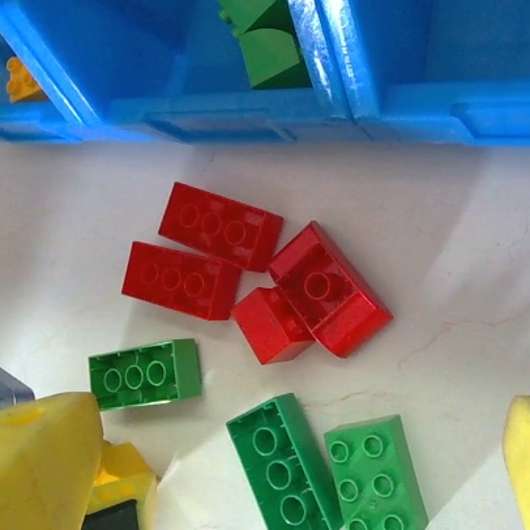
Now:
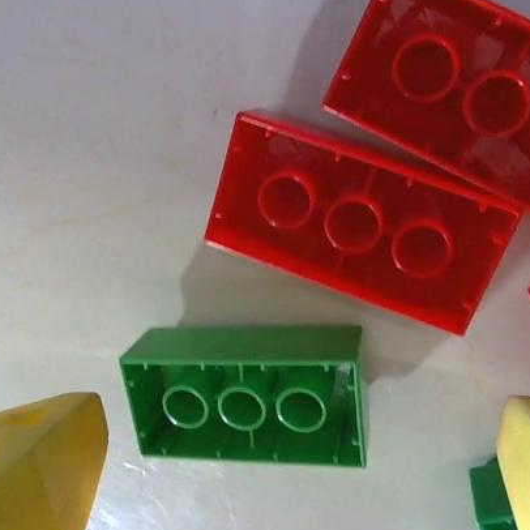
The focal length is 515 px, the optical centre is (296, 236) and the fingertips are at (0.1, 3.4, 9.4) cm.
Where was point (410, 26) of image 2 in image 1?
[183, 202]
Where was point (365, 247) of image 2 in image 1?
[175, 287]
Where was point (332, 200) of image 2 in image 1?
[164, 270]
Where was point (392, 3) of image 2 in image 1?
[178, 196]
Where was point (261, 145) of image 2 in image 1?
[141, 252]
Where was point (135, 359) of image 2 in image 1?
[94, 355]
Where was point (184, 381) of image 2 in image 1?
[113, 366]
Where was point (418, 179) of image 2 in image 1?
[186, 255]
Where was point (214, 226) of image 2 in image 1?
[125, 286]
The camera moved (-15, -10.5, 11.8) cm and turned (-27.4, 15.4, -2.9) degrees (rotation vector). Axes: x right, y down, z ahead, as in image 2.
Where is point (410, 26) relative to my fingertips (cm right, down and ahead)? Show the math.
Same point in image 1: (183, 202)
Lens distortion: small
Without the rotation = (183, 202) rotated by (27.4, -15.4, 2.9) degrees = (-5, -112)
Disparity in x = -5 - 410 = -415 px
Pixels from centre = -5 - 296 = -301 px
Depth = (focal length * move right - pixels from centre * move ahead) / disparity = (515 * (-15) - (-301) * 11.8) / (-415) = (-7725 - (-3551.8)) / (-415) = -4173.2 / (-415) = 10.1 cm
Right of the camera = (x - centre x) * depth / focal length = (410 - 296) * 10.1 / 515 = 2.2 cm
Down from the camera = (y - centre y) * depth / focal length = (26 - 236) * 10.1 / 515 = -4.1 cm
Offset = (right, down, depth) - fingertips = (2.2, -4.1, 10.1) - (0.1, 3.4, 9.4) = (2.1, -7.5, 0.7) cm
Between the fingers? no
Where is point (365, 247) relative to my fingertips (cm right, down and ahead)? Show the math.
Same point in image 1: (175, 287)
Lens distortion: small
Without the rotation = (175, 287) rotated by (27.4, -15.4, 2.9) degrees = (-1, 8)
Disparity in x = -1 - 365 = -366 px
Pixels from centre = -1 - 296 = -297 px
Depth = (focal length * move right - pixels from centre * move ahead) / disparity = (515 * (-15) - (-297) * 11.8) / (-366) = (-7725 - (-3504.6)) / (-366) = -4220.4 / (-366) = 11.5 cm
Right of the camera = (x - centre x) * depth / focal length = (365 - 296) * 11.5 / 515 = 1.5 cm
Down from the camera = (y - centre y) * depth / focal length = (247 - 236) * 11.5 / 515 = 0.2 cm
Offset = (right, down, depth) - fingertips = (1.5, 0.2, 11.5) - (0.1, 3.4, 9.4) = (1.4, -3.2, 2.1) cm
Between the fingers? no
